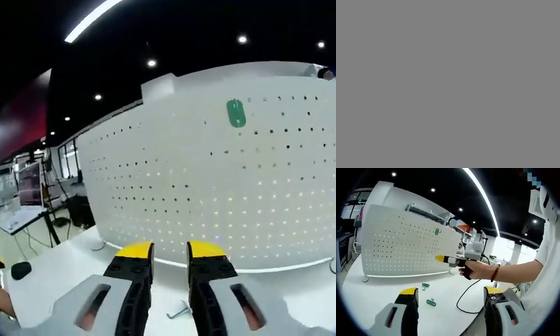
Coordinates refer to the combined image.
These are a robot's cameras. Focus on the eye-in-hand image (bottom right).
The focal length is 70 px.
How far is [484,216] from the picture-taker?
3408 millimetres

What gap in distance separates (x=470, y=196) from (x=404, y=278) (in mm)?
3134

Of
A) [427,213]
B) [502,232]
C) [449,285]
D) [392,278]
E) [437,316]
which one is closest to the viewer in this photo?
[437,316]

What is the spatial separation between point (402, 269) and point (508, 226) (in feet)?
16.028

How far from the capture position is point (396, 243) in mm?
302

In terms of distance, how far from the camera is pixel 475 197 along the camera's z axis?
6.996 feet

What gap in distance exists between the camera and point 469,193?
6.496 ft

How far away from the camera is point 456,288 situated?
0.449 metres

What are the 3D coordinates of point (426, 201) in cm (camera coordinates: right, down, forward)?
(-99.2, -216.5, 242.0)

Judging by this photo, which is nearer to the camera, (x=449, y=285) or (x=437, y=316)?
(x=437, y=316)

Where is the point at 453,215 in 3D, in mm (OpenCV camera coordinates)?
(146, -1744, 3097)

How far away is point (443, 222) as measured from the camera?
123.11 inches

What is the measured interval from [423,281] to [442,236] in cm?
31.9

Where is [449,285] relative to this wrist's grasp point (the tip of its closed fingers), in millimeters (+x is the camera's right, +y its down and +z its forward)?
(0, 161, 339)

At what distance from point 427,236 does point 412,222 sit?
0.125 meters

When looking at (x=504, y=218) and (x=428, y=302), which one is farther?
(x=504, y=218)

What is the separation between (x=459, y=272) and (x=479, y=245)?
531 mm

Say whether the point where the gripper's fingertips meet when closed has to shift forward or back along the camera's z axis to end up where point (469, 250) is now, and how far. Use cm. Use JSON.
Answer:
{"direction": "forward", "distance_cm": 15.2}

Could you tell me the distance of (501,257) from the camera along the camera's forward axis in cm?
445.6

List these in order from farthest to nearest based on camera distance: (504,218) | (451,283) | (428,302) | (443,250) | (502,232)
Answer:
(502,232)
(504,218)
(443,250)
(451,283)
(428,302)

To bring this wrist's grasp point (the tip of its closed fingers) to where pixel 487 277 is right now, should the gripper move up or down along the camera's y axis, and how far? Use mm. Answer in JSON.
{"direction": "down", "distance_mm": 32}

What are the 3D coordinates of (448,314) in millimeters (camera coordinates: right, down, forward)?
(-6, 248, 229)

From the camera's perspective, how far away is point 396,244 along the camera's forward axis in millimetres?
304

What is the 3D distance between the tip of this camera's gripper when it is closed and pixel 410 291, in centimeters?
6.6

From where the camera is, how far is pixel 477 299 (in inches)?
14.43

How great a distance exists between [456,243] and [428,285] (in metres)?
0.417

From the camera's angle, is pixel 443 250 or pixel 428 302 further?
pixel 443 250
